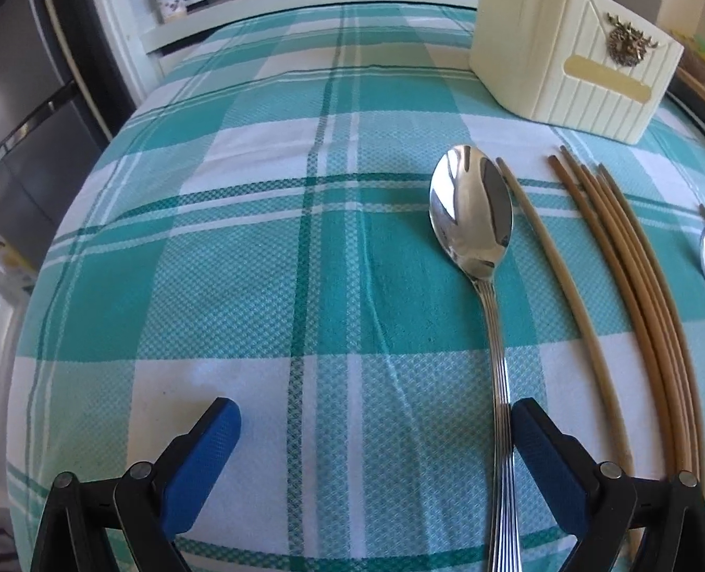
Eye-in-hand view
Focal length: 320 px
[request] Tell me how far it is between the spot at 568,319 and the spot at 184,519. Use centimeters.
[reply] 15.9
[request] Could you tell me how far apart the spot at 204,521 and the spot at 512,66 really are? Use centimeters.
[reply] 31.7
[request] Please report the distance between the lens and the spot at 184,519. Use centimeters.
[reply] 6.0
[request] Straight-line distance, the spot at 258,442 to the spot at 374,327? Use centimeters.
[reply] 6.2
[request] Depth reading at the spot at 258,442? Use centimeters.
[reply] 10.3
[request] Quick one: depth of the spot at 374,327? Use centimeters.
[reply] 12.3
